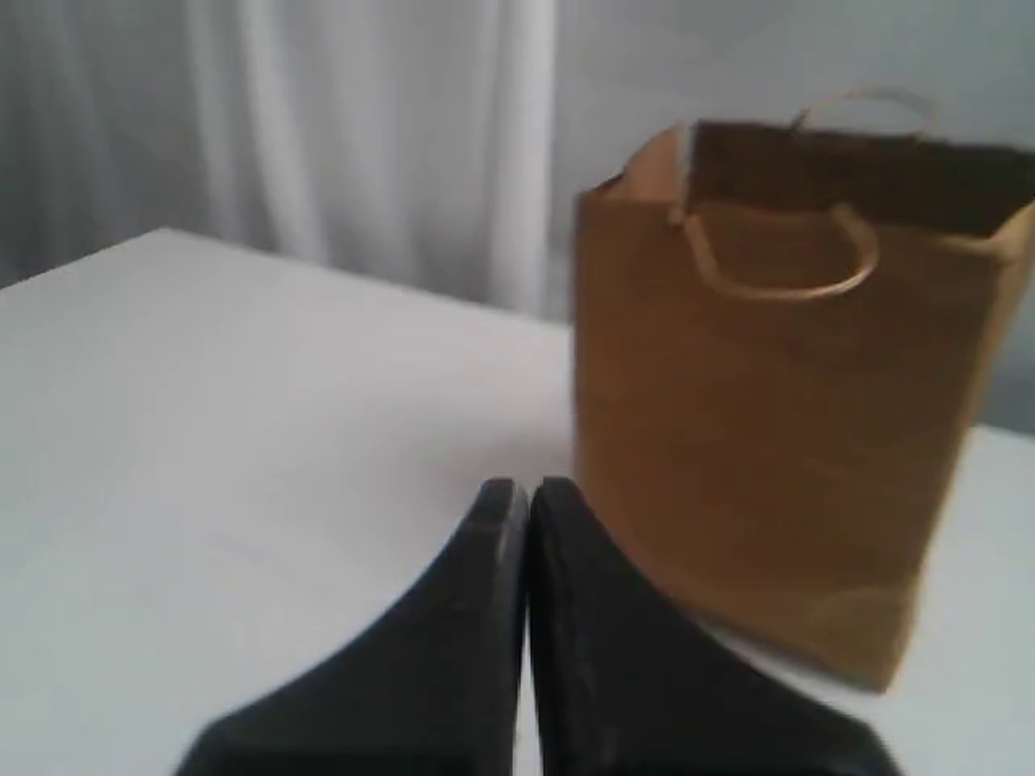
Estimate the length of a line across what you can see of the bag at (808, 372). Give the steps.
Real span ≈ 19.7 cm
Edges: (576, 295), (968, 426)
Span in the image = √((968 - 576)² + (426 - 295)²) = 413 px
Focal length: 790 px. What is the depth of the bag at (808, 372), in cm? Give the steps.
Depth = focal length × real span / span in the image = 790 × 19.7 / 413 = 37.7 cm
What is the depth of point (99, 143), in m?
1.196
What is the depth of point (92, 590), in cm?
56.1
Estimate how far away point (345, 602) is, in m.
0.543
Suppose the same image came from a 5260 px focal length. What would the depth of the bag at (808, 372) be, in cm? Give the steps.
Depth = focal length × real span / span in the image = 5260 × 19.7 / 413 = 250.9 cm
